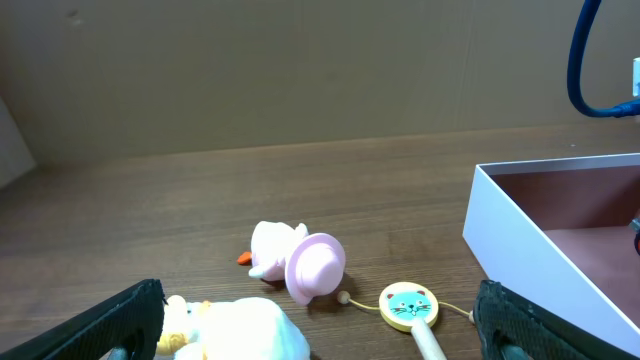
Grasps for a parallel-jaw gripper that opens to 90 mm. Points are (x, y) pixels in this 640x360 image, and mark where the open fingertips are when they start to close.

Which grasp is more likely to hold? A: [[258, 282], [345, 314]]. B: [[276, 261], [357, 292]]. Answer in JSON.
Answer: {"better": "B", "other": "slips"}

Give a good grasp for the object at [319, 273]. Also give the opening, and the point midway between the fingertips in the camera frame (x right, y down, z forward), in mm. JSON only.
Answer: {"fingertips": [[272, 270], [362, 274]], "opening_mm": 82, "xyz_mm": [-4, 82, 291]}

